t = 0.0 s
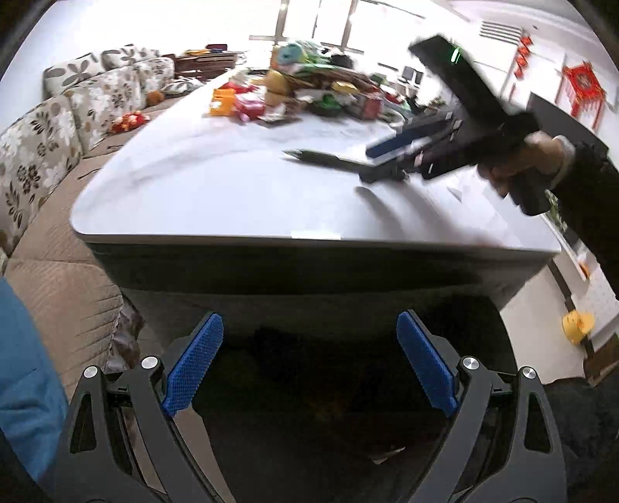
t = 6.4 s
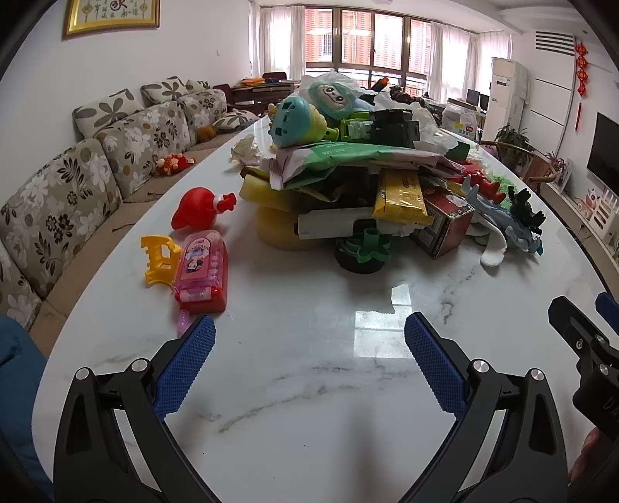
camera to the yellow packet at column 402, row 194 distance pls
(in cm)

17.6 cm

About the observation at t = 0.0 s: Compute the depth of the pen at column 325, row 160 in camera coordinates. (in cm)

23.4 cm

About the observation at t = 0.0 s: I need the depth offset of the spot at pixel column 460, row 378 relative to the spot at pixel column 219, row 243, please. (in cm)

-8.6 cm

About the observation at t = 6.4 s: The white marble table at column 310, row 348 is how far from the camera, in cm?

15.0 cm

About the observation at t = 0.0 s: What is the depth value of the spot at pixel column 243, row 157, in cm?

21.8 cm

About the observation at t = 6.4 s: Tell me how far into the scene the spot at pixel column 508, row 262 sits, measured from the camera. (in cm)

20.6 cm

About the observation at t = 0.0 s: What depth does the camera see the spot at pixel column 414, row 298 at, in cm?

25.9 cm

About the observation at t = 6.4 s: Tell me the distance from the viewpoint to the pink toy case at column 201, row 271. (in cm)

16.4 cm

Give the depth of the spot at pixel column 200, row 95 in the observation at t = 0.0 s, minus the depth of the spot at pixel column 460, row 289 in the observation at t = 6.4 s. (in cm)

21.3 cm

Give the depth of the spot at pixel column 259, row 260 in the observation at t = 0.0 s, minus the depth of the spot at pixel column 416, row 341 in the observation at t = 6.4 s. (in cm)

7.4 cm

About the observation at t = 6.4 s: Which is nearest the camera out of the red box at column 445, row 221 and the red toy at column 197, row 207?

The red box

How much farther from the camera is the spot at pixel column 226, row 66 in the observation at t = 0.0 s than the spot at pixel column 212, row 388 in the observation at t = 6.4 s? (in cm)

198.5 cm

